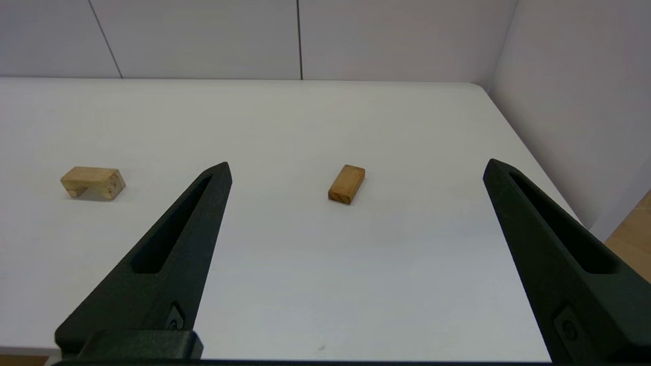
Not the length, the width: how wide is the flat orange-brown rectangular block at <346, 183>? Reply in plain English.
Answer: I'd put it at 3.0 centimetres.
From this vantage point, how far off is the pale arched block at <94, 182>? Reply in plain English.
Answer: Roughly 37.0 centimetres from the viewpoint.
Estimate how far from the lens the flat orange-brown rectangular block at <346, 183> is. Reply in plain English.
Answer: Approximately 37.7 centimetres.
